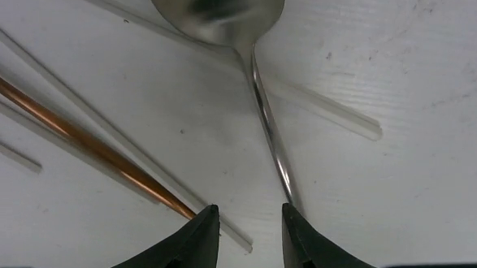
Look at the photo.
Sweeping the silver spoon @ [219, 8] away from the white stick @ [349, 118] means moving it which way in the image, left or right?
left

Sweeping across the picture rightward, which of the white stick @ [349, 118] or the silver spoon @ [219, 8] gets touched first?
the silver spoon

